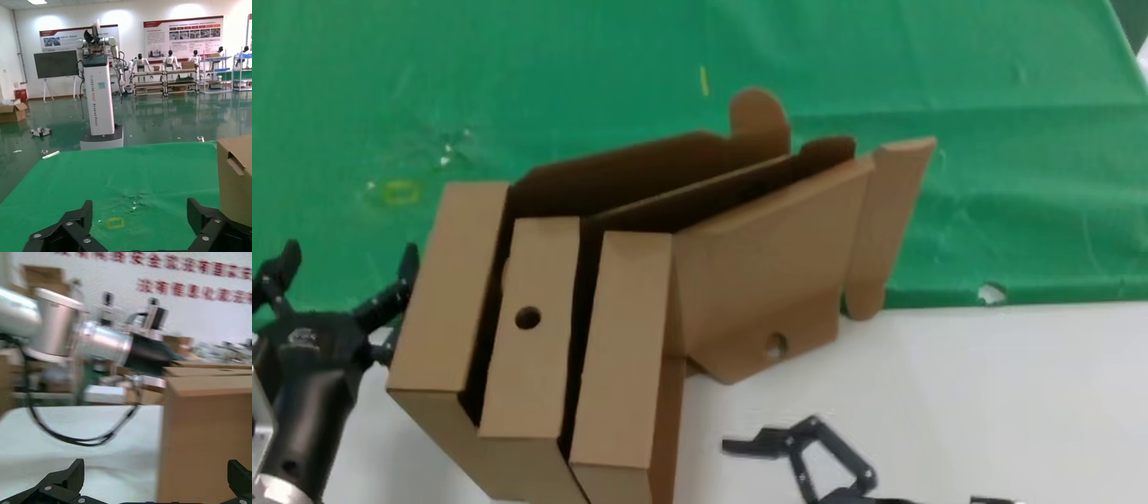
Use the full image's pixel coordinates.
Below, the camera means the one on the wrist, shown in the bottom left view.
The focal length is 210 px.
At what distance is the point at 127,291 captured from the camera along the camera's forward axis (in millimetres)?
3846

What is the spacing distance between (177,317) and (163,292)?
57.3 cm

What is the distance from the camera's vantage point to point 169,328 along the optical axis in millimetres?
4141

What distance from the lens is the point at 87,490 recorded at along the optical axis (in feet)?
1.361

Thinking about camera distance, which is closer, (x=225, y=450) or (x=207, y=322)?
(x=225, y=450)

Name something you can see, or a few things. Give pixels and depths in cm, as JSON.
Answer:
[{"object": "boxes", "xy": [234, 425], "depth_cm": 27.8}]

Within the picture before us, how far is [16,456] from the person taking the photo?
512 millimetres

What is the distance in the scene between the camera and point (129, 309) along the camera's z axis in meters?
3.945

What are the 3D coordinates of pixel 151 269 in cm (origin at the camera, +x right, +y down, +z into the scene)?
(48.3, -202.1, 377.8)

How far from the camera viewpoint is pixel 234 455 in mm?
287

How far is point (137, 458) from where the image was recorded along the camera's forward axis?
20.27 inches

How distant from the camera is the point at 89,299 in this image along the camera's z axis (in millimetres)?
3826

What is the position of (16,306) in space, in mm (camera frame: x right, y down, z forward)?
(-174, -114, 337)

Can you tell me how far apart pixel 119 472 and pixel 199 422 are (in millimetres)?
274

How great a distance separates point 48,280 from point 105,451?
4.902ft

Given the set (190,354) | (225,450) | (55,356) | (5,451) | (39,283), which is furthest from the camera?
(190,354)

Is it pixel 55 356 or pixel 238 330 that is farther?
pixel 238 330

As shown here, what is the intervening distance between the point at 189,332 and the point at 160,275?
1.258 meters
